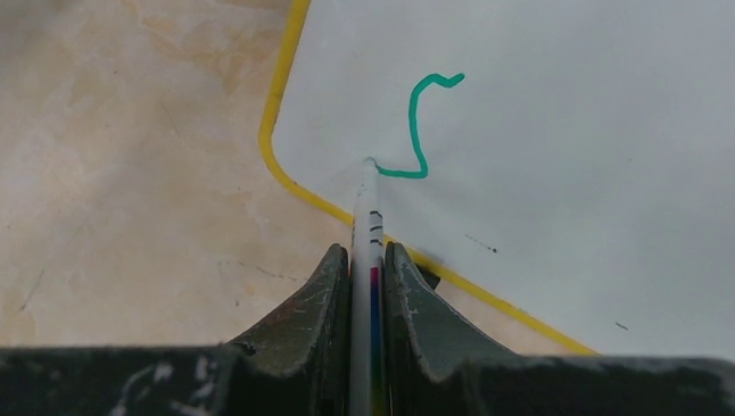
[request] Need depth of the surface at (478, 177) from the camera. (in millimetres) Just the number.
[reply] 194
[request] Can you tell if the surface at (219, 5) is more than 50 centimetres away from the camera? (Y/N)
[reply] N
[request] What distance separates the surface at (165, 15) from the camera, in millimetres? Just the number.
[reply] 258
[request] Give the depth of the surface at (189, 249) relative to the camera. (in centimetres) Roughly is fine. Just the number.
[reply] 25
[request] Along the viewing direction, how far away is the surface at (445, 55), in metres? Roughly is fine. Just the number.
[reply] 0.17
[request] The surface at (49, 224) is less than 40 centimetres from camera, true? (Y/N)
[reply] Y
